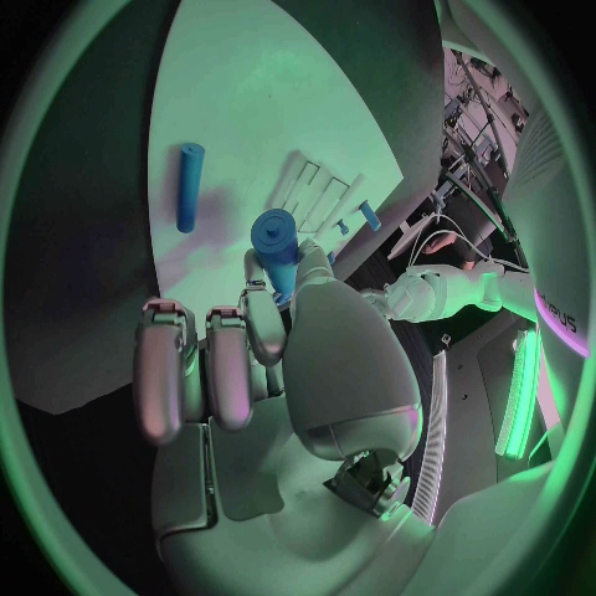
The spot at (246, 239) and the slim blue rod at pixel (189, 186): which one is nearer to the camera?

The slim blue rod at pixel (189, 186)

what depth is the spot at (395, 211) at

About 426 mm

For this image, determine the depth of the spot at (330, 253).

About 342 mm

